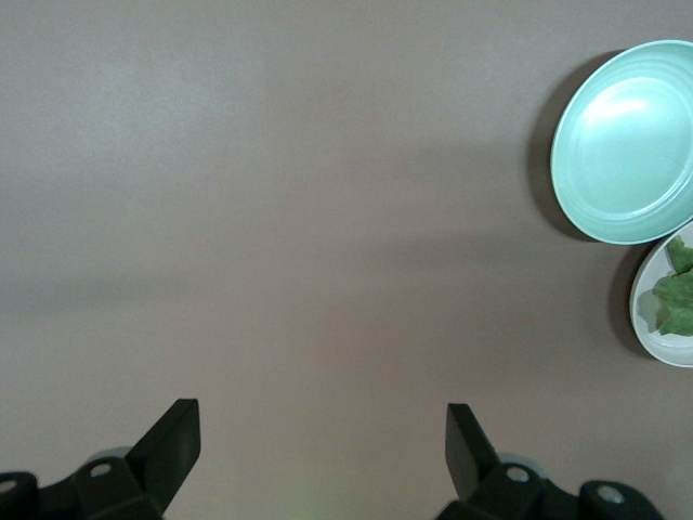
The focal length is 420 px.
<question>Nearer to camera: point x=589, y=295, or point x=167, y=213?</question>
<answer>point x=167, y=213</answer>
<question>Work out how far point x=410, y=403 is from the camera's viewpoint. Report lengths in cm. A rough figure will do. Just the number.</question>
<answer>52</answer>
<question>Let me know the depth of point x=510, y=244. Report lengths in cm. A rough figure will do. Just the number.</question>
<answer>47</answer>
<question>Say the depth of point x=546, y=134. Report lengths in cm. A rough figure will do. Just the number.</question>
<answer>43</answer>
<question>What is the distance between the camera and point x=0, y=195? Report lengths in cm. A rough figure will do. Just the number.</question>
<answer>41</answer>
